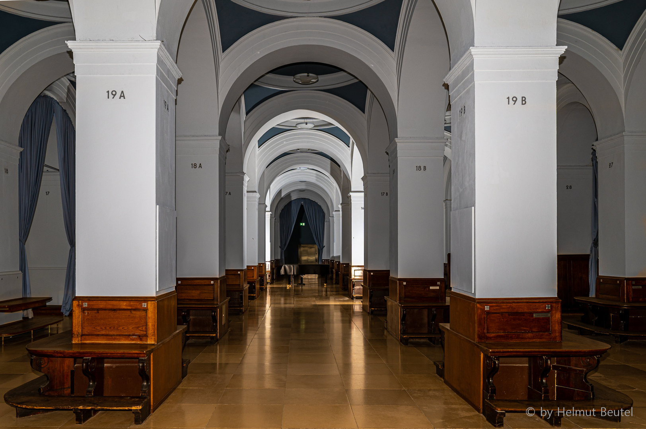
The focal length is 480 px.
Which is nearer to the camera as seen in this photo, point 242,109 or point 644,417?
point 644,417

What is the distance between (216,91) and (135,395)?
212 inches

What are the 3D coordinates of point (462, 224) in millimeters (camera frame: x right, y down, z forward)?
(1418, 99, 4852)

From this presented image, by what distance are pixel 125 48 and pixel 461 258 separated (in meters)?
3.84

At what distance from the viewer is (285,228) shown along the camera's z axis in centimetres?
3731

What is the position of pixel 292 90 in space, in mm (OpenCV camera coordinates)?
(-785, -3155, 12141)

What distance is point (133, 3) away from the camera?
14.7ft

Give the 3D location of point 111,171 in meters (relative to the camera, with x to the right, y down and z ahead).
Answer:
(-1.98, -0.40, 4.46)

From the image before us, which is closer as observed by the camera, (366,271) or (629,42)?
(629,42)

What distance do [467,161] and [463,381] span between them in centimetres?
217

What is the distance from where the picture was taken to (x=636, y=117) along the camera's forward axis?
7988 mm

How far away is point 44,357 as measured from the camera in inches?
168

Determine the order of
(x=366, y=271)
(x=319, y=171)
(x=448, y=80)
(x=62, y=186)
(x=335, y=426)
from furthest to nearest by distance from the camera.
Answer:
(x=319, y=171), (x=366, y=271), (x=62, y=186), (x=448, y=80), (x=335, y=426)

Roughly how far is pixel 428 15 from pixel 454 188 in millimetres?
3597

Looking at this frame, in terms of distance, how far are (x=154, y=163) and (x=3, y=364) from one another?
12.7 feet

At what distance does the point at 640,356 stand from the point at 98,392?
696 cm

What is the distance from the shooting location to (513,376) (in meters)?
4.44

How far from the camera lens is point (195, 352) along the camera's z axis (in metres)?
7.02

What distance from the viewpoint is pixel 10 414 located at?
14.0ft

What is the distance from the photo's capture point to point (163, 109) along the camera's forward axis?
15.7 feet

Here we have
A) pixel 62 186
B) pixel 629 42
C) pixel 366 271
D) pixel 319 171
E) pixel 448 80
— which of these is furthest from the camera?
pixel 319 171

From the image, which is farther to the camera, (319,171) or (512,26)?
(319,171)

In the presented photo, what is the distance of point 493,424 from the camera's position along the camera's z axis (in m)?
4.01
